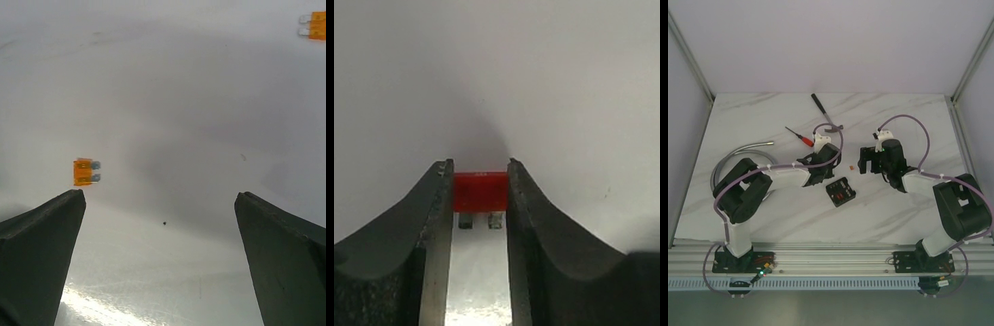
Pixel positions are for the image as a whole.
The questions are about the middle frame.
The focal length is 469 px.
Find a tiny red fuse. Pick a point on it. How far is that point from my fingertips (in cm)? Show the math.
Where the fingertips would meet: pixel (460, 166), depth ≈ 15.0 cm
Tiny red fuse: pixel (480, 190), depth ≈ 14.7 cm
Ahead = object depth − fingertip depth = 14.7 − 15.0 = -0.3 cm
Right of the fingertips ≈ 0.6 cm
Down from the fingertips ≈ 0.7 cm
Distance = √(ahead² + right² + down²) = √((-0.3)² + 0.6² + 0.7²) = 1.0 cm
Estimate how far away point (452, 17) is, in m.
0.148
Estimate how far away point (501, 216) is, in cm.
15.4
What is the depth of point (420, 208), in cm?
10.7
